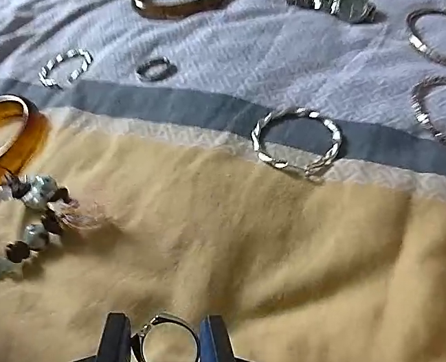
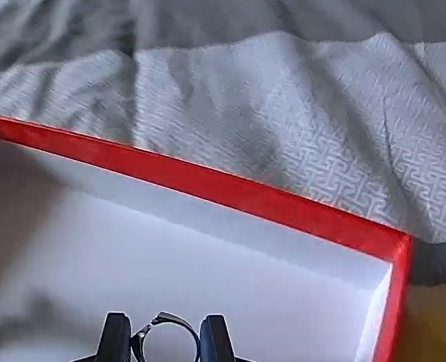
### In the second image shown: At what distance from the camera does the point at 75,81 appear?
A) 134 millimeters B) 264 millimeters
B

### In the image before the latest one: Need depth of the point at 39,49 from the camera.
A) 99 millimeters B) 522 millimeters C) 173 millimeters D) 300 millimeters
D

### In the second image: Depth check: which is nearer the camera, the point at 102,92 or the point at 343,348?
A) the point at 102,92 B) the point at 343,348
B

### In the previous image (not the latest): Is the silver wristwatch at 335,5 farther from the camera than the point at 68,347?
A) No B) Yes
B

